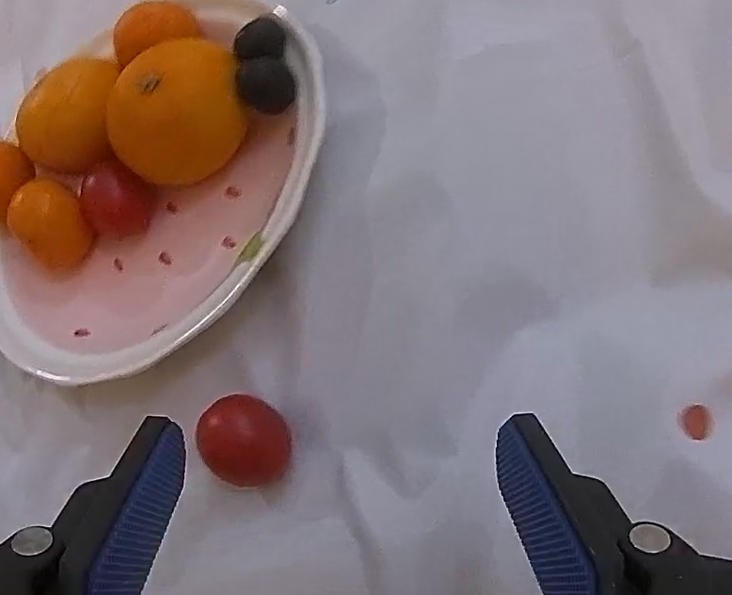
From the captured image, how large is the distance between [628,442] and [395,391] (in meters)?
0.075

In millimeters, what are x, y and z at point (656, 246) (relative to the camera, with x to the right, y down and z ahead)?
(92, -15, 166)

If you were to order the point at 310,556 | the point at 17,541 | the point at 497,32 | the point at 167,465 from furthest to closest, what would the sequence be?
the point at 497,32 → the point at 310,556 → the point at 167,465 → the point at 17,541

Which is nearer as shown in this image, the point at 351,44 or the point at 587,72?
the point at 587,72

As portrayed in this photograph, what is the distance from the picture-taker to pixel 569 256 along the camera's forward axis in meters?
0.176

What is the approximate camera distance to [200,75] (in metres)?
0.204

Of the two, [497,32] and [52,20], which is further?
[52,20]

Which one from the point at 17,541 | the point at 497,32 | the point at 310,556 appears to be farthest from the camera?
the point at 497,32

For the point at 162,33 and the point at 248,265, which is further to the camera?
the point at 162,33

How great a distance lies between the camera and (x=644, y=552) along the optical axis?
0.240ft

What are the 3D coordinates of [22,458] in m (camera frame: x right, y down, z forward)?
(-0.158, 0.076, 0.227)

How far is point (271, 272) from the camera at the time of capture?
0.696 feet

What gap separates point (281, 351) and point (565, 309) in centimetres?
9.8

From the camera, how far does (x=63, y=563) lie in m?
0.071

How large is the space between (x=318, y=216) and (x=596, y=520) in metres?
0.153

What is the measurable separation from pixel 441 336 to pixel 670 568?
0.118 meters

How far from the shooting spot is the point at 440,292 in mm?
185

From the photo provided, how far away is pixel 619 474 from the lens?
146mm

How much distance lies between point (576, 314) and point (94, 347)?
0.183 meters

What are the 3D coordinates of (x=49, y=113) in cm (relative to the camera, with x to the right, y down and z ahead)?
(-14.1, -8.2, 22.3)

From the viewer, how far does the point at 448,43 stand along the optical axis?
207 mm

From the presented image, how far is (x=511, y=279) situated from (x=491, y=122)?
56mm

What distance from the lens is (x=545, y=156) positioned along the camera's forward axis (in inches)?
7.28
